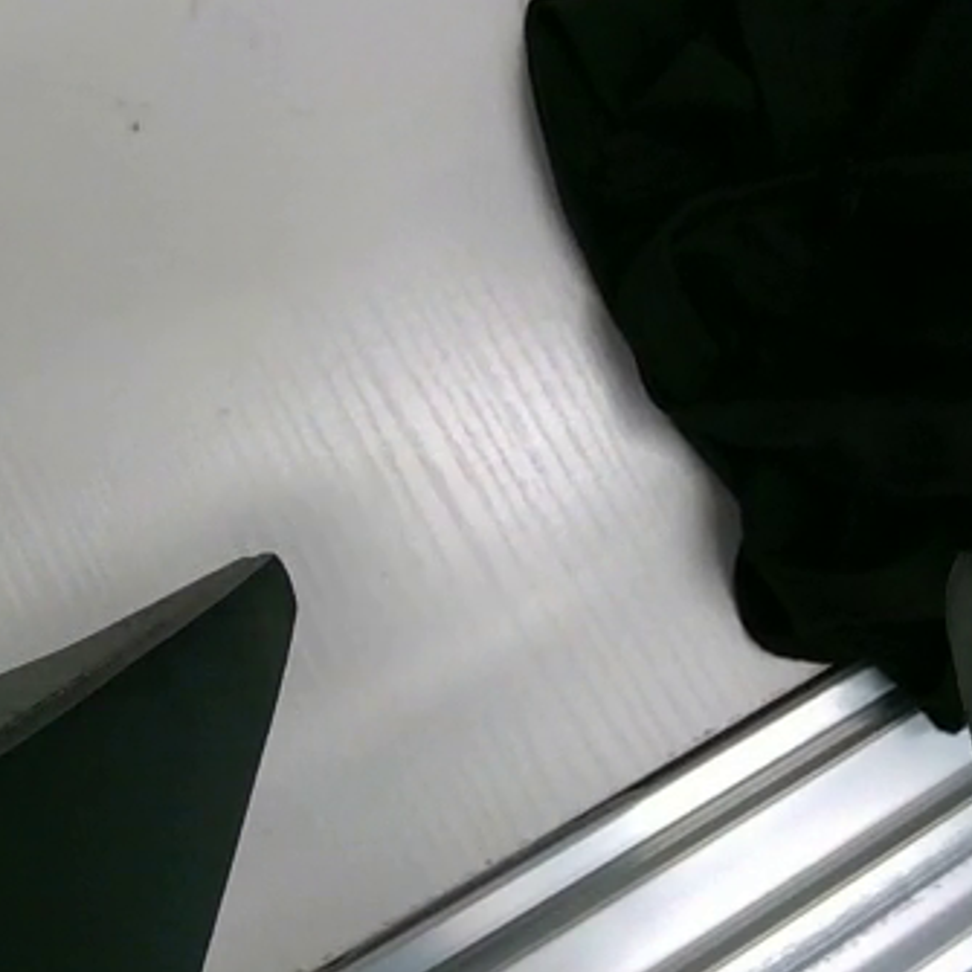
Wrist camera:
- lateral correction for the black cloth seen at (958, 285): right
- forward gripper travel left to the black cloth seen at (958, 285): 4.9 inches
